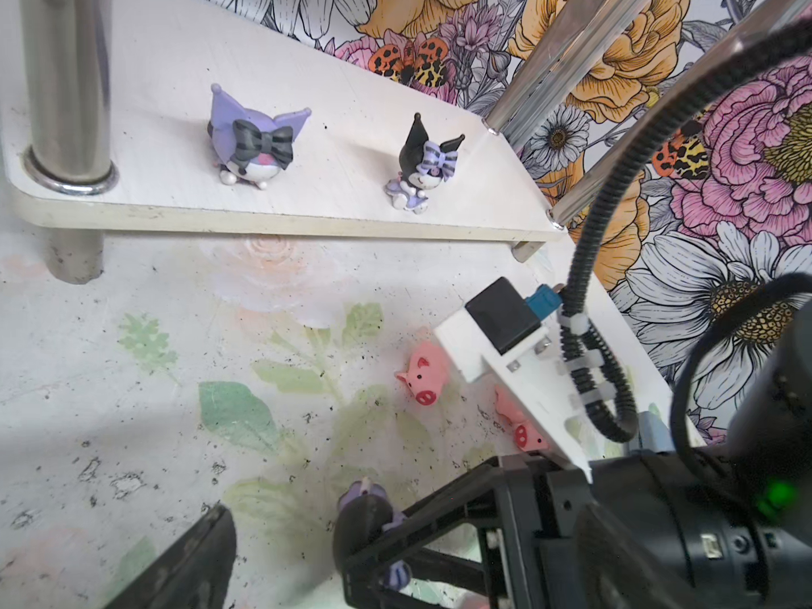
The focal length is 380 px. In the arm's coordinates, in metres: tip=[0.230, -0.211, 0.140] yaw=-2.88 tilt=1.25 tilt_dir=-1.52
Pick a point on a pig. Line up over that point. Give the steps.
Pig: pixel (423, 377)
Spot straight below the gripper: (251, 601)
Error right in the image ≈ 0.081 m
Error up in the image ≈ 0.126 m
Image right, in the arm's axes = (cos(yaw), sin(yaw)) = (cos(-2.88), sin(-2.88)) = (-0.966, -0.259)
Image up, in the arm's axes = (-sin(yaw), cos(yaw)) = (0.259, -0.966)
Move = error right × image right + error up × image up = 0.081 × (-0.966, -0.259) + 0.126 × (0.259, -0.966) = (-0.046, -0.143) m
New position = tip + move = (0.230, -0.211) + (-0.046, -0.143) = (0.184, -0.354) m
Length of the move = √((-0.046)² + (-0.143)²) = 0.150 m
Lined up before moving (within 0.02 m)? 0.150 ≥ 0.02, so no
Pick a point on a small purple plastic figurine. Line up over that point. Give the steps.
Small purple plastic figurine: pixel (253, 138)
Spot straight below the gripper: (251, 601)
Error right in the image ≈ -0.071 m
Error up in the image ≈ 0.156 m
Image right, in the arm's axes = (cos(yaw), sin(yaw)) = (cos(-2.88), sin(-2.88)) = (-0.966, -0.259)
Image up, in the arm's axes = (-sin(yaw), cos(yaw)) = (0.259, -0.966)
Move = error right × image right + error up × image up = -0.071 × (-0.966, -0.259) + 0.156 × (0.259, -0.966) = (0.109, -0.132) m
New position = tip + move = (0.230, -0.211) + (0.109, -0.132) = (0.339, -0.343) m
Length of the move = √(0.109² + (-0.132)²) = 0.171 m
Lined up before moving (within 0.02 m)? 0.171 ≥ 0.02, so no
